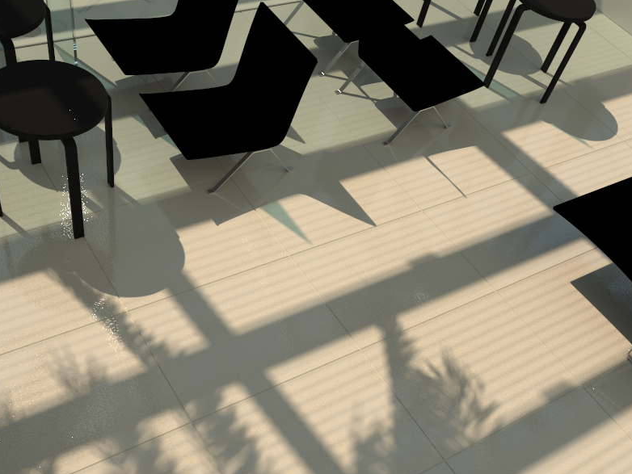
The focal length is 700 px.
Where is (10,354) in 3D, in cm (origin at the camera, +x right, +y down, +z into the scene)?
(-165, 63, 369)

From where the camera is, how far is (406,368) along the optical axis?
4162 mm

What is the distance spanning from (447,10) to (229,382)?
488 cm

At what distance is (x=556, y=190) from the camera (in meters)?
5.66

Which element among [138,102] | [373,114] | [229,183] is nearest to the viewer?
[229,183]

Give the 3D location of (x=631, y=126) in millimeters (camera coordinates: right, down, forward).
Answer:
(2753, -942, 6526)

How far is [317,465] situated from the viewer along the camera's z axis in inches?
141

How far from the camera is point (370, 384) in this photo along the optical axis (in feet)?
13.2

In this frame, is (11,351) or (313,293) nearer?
(11,351)

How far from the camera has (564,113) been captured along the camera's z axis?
21.2ft

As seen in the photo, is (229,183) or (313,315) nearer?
(313,315)

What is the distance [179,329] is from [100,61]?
2.64m

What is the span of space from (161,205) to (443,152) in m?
2.30

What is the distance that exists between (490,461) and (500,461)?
0.06 m

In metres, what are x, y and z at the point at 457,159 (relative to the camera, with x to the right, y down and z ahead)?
(1.10, -0.59, 5.69)

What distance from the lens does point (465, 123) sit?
6057 mm

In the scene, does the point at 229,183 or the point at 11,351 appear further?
the point at 229,183

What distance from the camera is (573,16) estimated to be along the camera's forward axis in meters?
5.96

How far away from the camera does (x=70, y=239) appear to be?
4.34 metres

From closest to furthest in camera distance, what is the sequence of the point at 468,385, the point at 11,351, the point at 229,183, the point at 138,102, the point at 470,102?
the point at 11,351 < the point at 468,385 < the point at 229,183 < the point at 138,102 < the point at 470,102

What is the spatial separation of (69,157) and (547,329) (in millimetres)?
3120

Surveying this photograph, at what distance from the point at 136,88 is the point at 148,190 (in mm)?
1117

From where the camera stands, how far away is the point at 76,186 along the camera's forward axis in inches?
161
